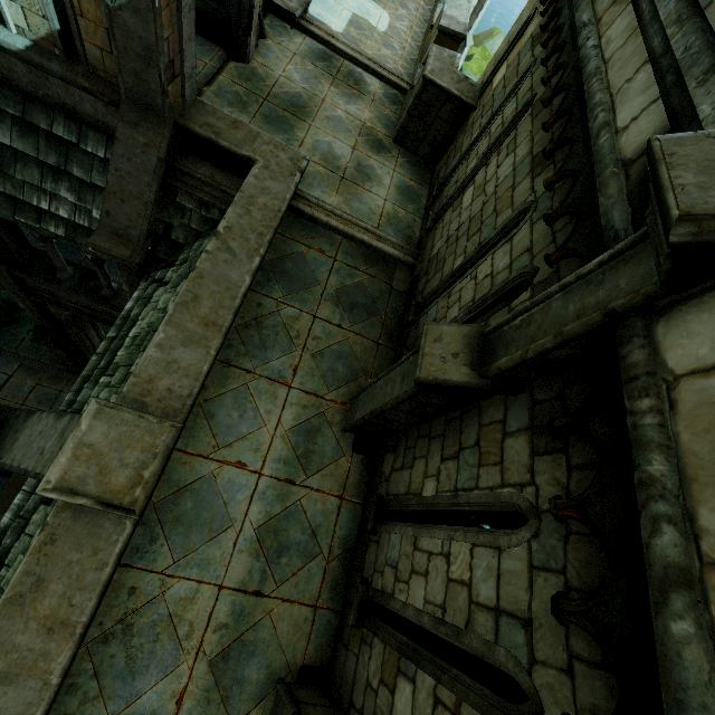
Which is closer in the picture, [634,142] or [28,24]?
[634,142]

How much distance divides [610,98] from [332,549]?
5591 millimetres

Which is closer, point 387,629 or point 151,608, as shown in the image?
point 387,629

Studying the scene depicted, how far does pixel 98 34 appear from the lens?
4781 mm

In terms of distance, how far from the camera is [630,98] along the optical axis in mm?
2740

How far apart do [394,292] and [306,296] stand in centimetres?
176

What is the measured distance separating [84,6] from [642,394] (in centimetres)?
729

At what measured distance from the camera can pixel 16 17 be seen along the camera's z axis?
15.9ft

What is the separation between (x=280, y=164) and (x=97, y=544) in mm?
5773

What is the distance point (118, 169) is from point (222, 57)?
3761 millimetres

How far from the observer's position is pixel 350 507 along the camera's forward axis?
198 inches

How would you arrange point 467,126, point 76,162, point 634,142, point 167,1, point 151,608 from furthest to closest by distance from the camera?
point 467,126 → point 76,162 → point 167,1 → point 151,608 → point 634,142

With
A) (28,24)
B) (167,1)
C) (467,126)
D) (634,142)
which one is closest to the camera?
(634,142)

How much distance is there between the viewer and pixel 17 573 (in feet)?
10.3

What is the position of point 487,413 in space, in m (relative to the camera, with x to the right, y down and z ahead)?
(1.20, 0.52, 3.30)

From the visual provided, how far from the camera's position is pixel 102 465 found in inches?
137

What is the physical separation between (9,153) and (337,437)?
713 cm

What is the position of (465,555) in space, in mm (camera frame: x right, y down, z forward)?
(873, 1607, 2896)

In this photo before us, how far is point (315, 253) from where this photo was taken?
21.1 feet

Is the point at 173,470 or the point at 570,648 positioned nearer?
the point at 570,648

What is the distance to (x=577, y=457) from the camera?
2.30 metres

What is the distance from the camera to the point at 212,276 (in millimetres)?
4812

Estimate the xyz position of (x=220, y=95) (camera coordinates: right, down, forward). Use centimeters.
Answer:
(-263, -504, 688)
